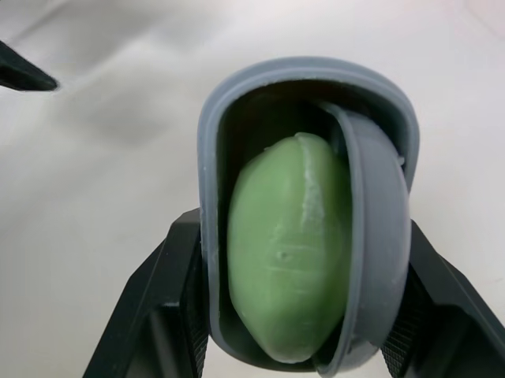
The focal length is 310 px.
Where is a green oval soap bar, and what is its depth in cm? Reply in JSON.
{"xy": [287, 251], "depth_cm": 5.5}
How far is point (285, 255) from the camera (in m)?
0.06
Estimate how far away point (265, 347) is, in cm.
6.1
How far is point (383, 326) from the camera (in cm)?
5.8
